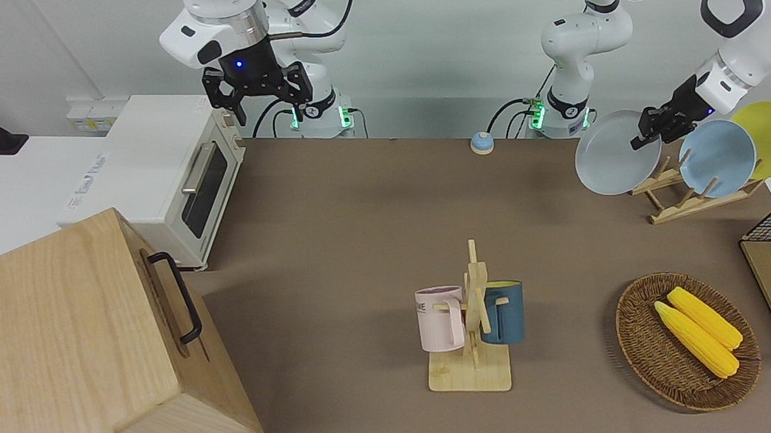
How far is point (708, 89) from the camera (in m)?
0.713
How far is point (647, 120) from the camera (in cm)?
83.1
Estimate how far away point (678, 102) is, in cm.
80.0
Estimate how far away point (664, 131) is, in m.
0.871
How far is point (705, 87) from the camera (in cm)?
71.4
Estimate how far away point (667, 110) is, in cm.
81.5
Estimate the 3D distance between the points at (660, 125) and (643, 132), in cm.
3.2
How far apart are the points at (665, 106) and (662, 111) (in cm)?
1.1
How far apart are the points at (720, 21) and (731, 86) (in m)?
0.105
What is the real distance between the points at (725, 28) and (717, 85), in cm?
9.1
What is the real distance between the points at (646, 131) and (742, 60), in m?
0.192
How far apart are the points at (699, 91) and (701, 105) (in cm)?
6.7
